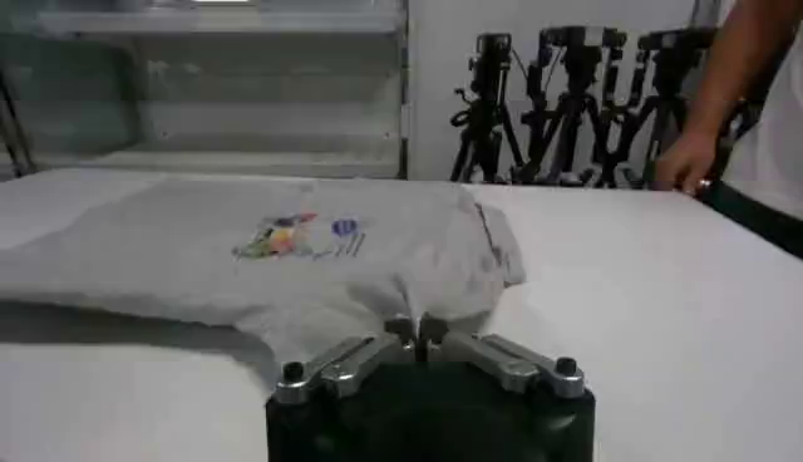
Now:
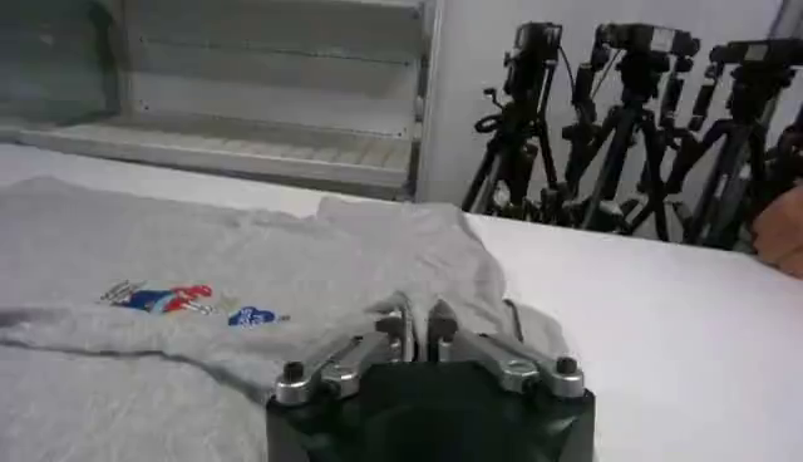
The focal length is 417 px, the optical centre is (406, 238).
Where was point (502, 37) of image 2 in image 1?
[464, 44]
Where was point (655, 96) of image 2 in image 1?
[594, 82]
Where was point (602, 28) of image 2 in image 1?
[544, 32]
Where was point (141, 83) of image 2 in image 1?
[159, 113]
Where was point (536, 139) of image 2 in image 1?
[500, 127]
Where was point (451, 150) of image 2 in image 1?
[432, 144]
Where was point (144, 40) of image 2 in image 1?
[159, 76]
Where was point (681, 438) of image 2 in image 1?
[570, 272]
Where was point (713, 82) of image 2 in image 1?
[643, 65]
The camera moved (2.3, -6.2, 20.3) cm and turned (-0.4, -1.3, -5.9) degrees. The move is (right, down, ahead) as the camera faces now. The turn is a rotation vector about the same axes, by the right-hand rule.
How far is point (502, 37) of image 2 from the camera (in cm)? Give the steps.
Match in image 1: (464, 44)
Lens distortion: small
Corrected for the turn = (464, 44) rotated by (0.4, 1.3, 5.9) degrees = (494, 47)
Parallax in y = 47 − 37 = 10 px
Pixels from centre = 47 − 238 = -191 px
Depth = (focal length × move down − pixels from centre × move ahead) ÷ parallax = (417 × (-6.2) − (-191) × 20.3) ÷ 10 = (-2585.4 − (-3877.3)) ÷ 10 = 1291.9 ÷ 10 = 129.2 cm
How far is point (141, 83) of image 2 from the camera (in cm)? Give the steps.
Match in image 1: (159, 113)
Lens distortion: small
Corrected for the turn = (159, 113) rotated by (0.4, 1.3, 5.9) degrees = (185, 87)
Parallax in x = 185 − 141 = 44 px
Pixels from centre = 185 − 406 = -221 px
Depth = (focal length × move right − pixels from centre × move ahead) ÷ parallax = (417 × 2.3 − (-221) × 20.3) ÷ 44 = (959.1 − (-4486.3)) ÷ 44 = 5445.4 ÷ 44 = 123.8 cm
